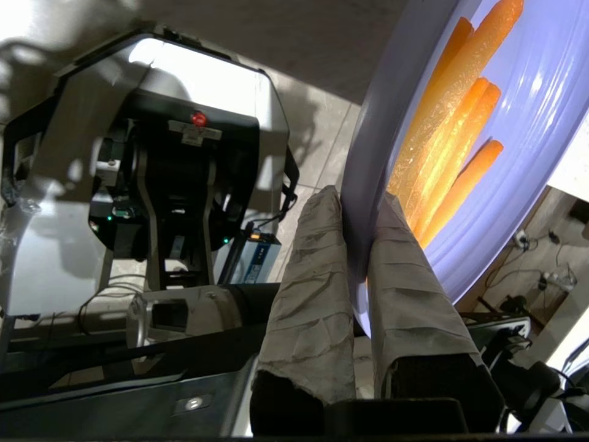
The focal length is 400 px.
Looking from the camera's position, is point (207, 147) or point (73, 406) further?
point (207, 147)

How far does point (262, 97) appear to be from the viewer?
820 millimetres

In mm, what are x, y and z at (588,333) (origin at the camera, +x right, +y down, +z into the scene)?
(563, 216, 730)

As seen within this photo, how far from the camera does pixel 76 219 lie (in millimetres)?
770

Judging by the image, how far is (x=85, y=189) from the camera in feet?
2.481

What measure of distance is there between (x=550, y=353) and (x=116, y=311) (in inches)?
42.94

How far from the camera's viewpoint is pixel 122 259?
1.103m

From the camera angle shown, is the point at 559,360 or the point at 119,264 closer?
the point at 559,360

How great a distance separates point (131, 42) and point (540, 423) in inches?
32.71

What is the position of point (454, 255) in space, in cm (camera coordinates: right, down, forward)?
(9.1, 1.9, 22.4)

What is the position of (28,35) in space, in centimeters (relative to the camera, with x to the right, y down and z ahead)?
(-48.0, -33.4, 74.5)

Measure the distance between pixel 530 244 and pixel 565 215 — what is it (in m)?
0.285

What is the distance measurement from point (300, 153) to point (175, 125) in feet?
1.670

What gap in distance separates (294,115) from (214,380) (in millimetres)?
937

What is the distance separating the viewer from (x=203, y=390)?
0.311 m

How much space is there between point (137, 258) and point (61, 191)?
35.5 centimetres

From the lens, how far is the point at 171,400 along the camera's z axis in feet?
0.978

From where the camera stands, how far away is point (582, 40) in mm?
185

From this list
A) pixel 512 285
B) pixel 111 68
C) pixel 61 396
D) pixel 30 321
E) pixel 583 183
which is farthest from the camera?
pixel 512 285

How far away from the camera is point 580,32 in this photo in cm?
18.2

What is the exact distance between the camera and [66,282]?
0.819m

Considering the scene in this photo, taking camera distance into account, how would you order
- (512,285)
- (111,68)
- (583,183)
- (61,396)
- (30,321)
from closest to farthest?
(61,396)
(583,183)
(111,68)
(30,321)
(512,285)

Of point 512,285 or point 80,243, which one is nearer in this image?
point 80,243
